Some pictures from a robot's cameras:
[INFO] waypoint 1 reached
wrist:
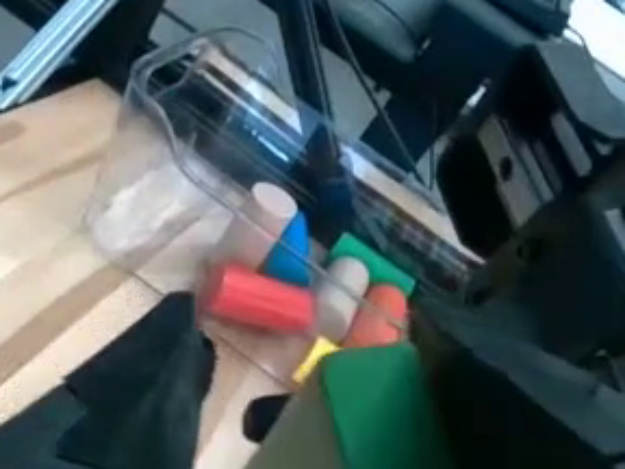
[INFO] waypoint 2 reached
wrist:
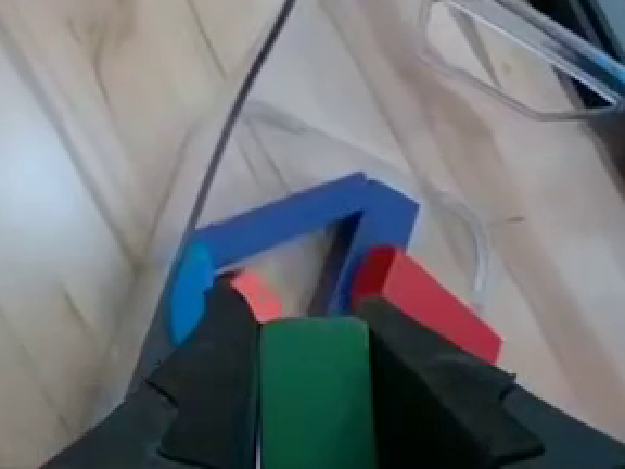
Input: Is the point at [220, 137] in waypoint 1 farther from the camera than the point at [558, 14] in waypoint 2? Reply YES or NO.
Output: YES
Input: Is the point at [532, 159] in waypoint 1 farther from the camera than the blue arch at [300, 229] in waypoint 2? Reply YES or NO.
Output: NO
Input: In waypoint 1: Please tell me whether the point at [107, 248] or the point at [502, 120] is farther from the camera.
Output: The point at [107, 248]
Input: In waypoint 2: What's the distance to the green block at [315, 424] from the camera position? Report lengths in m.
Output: ~0.091 meters
